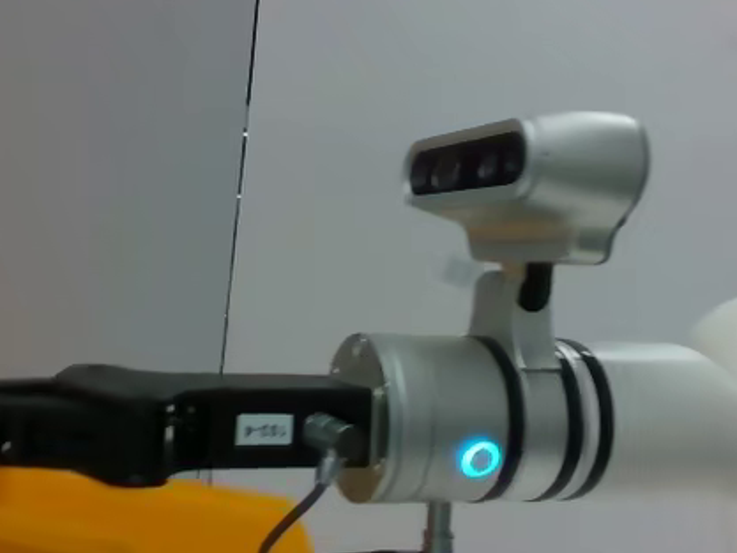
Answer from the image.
Along the viewing direction, how far away is pixel <167, 159>? A rough figure will do.
79 centimetres.
Estimate the distance from the camera to pixel <439, 7>. A rough figure will do.
86 centimetres.
Is distance camera to pixel <543, 541> smaller than 100 centimetres?
Yes.
Can you measure pixel <260, 356> to pixel <167, 159>? A rough figure will do.
19 centimetres.
